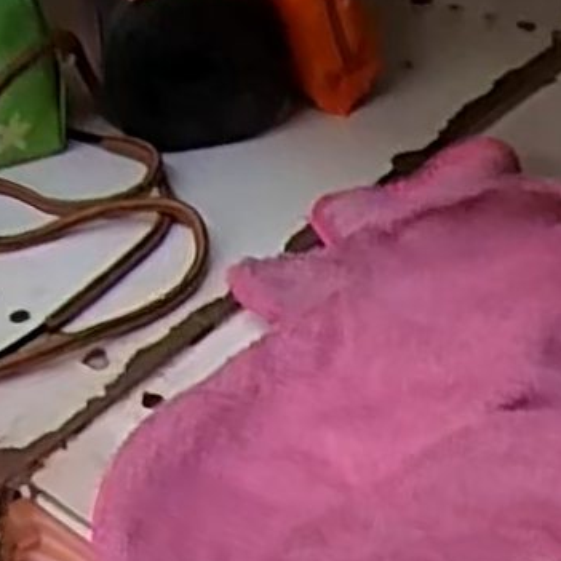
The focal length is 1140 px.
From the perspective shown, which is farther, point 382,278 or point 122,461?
point 382,278

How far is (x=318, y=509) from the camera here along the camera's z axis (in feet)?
0.850

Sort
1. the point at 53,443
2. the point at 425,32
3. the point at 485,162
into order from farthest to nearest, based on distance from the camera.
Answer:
the point at 425,32 > the point at 485,162 > the point at 53,443

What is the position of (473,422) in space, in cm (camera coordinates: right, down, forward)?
(4.4, 3.3, 26.2)

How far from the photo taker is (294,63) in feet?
1.338

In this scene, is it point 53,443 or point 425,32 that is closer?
point 53,443

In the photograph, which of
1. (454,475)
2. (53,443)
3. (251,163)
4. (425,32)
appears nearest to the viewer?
(454,475)

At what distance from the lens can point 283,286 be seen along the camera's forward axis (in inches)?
12.19

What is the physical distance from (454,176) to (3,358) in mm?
147

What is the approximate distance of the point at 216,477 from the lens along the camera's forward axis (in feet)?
0.885

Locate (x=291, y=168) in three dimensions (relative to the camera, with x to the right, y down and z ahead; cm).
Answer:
(0.4, -3.8, 39.1)

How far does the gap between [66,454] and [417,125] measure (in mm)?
194

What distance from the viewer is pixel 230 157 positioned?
397mm

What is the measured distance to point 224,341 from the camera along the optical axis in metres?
0.318

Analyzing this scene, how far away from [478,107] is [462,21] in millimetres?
78

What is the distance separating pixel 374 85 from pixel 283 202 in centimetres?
7.7

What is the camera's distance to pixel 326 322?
293mm

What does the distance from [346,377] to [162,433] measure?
1.89 inches

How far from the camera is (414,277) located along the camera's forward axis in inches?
11.95

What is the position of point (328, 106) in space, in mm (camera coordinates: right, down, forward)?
(17, -63, 419)

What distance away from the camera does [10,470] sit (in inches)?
10.96

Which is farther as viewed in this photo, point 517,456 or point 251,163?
point 251,163

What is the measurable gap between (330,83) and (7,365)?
16.8 centimetres
